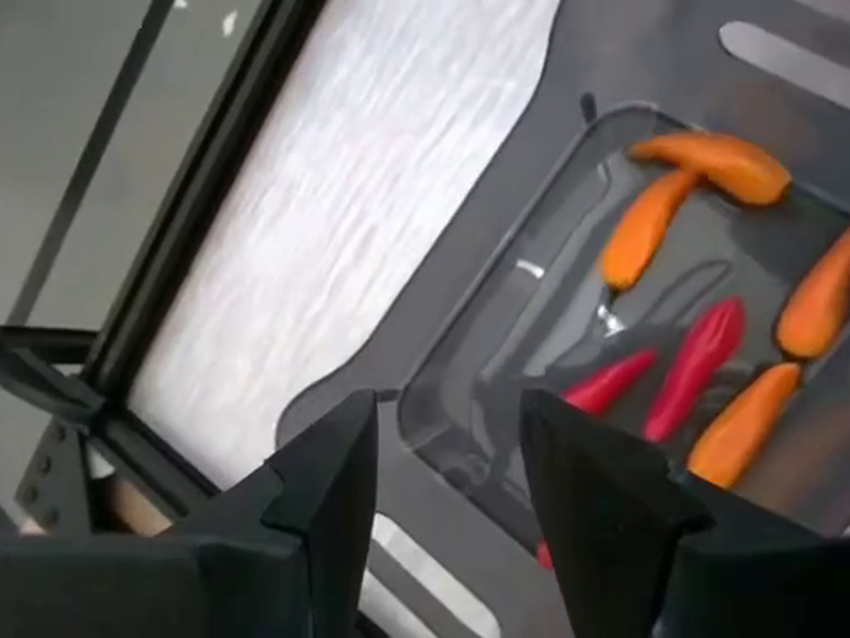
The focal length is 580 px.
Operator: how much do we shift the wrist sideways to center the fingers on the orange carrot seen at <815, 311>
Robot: About 13.3 cm to the right.
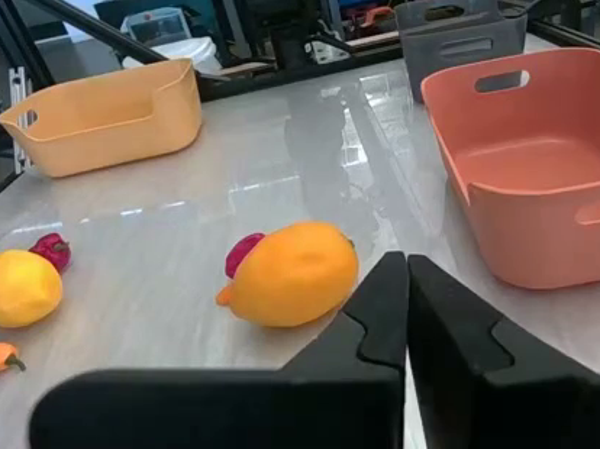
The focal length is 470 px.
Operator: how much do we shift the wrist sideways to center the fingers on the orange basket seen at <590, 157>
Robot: About 17.1 cm to the right.
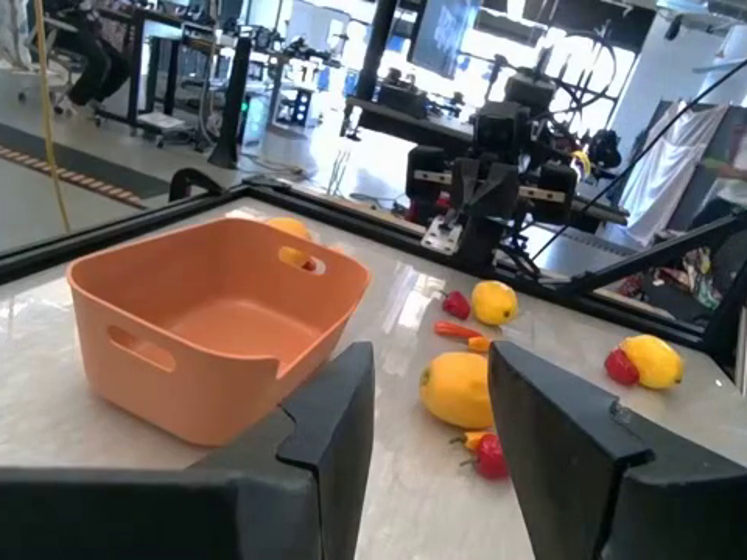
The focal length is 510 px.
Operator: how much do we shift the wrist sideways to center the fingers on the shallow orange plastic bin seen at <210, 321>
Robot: About 16.0 cm to the left.
